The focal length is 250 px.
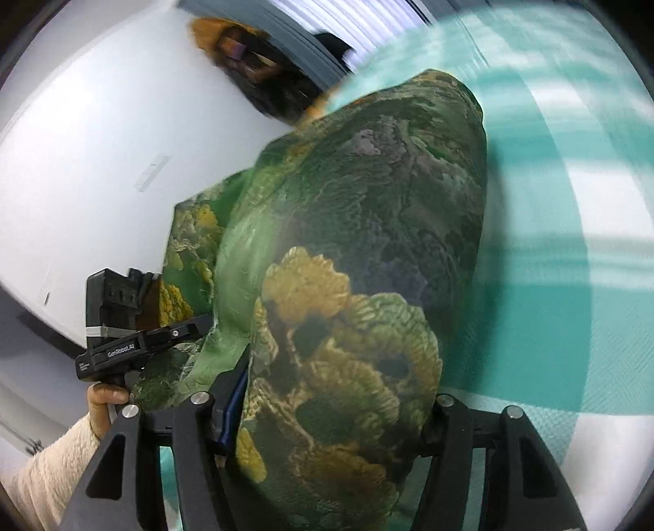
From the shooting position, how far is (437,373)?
6.6 centimetres

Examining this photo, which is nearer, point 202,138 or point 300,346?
point 300,346

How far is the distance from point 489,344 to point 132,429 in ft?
0.524

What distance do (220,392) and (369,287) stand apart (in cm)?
6.2

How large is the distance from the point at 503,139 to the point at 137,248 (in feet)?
6.048

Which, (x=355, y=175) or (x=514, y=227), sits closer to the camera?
(x=355, y=175)

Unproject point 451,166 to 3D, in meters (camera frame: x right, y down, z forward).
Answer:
(0.059, -0.053, 0.095)

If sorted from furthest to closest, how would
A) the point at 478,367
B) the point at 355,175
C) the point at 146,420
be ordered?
the point at 478,367
the point at 355,175
the point at 146,420

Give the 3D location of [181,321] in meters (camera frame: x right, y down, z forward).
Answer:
(-0.134, 0.037, 0.215)

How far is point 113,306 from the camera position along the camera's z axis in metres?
0.189

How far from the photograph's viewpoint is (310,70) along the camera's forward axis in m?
1.665

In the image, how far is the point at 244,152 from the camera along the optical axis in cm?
183.8

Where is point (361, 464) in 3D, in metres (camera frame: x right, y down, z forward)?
(0.011, 0.051, 0.057)

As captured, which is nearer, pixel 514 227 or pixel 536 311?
pixel 536 311

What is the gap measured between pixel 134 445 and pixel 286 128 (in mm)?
2538

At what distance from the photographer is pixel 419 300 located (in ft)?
0.227

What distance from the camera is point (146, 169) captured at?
1335 millimetres

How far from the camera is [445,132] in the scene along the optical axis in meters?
0.103

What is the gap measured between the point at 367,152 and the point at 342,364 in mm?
82

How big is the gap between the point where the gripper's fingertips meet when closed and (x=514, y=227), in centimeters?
15.1

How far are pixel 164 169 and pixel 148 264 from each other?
27.00 inches

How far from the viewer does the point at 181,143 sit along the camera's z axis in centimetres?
147.4

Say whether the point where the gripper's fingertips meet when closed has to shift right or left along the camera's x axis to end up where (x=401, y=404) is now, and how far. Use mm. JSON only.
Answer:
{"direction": "right", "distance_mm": 21}

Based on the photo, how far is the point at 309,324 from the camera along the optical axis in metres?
0.070

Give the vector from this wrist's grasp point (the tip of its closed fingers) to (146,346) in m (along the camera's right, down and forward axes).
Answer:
(-0.151, 0.018, 0.045)

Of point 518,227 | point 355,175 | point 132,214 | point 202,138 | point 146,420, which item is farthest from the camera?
point 202,138

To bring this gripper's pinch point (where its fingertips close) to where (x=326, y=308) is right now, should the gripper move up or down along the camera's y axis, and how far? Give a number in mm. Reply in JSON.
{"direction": "up", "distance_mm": 30}
